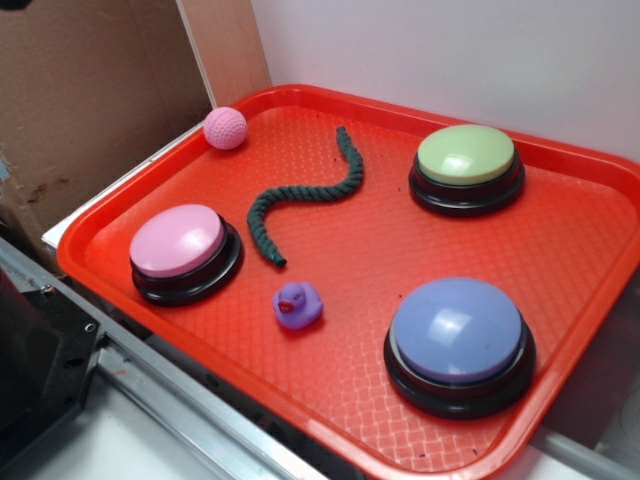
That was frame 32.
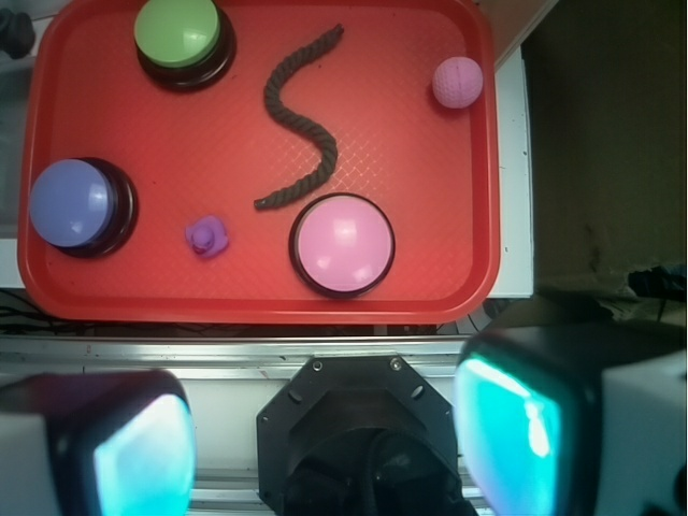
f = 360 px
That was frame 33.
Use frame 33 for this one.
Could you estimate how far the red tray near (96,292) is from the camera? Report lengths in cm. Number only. 29.1
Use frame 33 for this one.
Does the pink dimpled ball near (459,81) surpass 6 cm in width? nope
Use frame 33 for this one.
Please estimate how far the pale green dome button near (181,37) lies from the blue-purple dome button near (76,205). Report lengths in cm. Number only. 15.4
